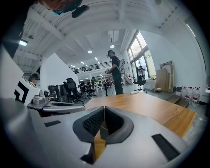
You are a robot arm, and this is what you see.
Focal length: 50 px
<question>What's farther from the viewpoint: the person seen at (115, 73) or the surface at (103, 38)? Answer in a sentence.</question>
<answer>I think the surface at (103, 38).</answer>
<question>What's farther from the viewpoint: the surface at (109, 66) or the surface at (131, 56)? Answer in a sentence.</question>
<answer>I think the surface at (109, 66).</answer>
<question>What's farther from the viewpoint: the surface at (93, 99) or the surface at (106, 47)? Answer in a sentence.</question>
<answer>I think the surface at (106, 47).</answer>
